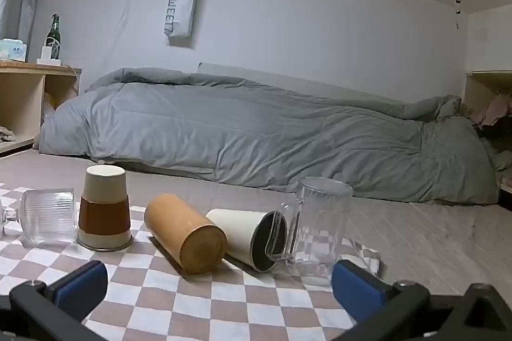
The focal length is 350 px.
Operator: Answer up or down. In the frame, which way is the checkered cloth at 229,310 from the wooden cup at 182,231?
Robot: Down
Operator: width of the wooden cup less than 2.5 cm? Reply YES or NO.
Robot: NO
